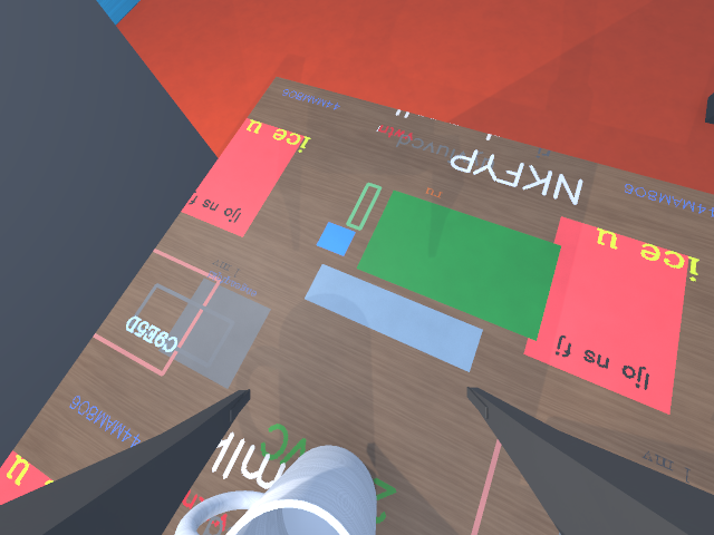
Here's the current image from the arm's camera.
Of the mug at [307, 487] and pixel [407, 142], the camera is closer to the mug at [307, 487].
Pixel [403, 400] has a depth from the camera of 22.9 cm.
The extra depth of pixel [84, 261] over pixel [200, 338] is 24.0 cm.
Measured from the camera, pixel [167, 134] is 55.0 cm away.
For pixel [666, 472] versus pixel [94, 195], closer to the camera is pixel [666, 472].
